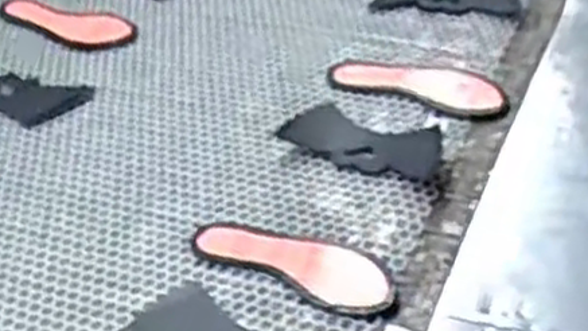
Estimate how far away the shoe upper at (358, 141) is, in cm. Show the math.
Opposite edges: (279, 127), (441, 165)
Real span ≈ 19.8 cm
Span in pixels = √((441 − 279)² + (165 − 127)²) = 166 px
Focal length ≈ 980 px
Distance = focal length × real span / span in pixels = 980 × 19.8 / 166 = 116.9 cm
